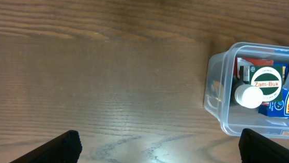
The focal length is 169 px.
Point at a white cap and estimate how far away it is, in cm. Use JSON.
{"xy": [247, 95], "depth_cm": 21.9}
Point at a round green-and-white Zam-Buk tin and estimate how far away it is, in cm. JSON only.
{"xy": [265, 83], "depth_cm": 27.1}
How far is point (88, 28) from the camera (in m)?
0.301
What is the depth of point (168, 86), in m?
0.325
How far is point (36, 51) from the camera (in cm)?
29.5
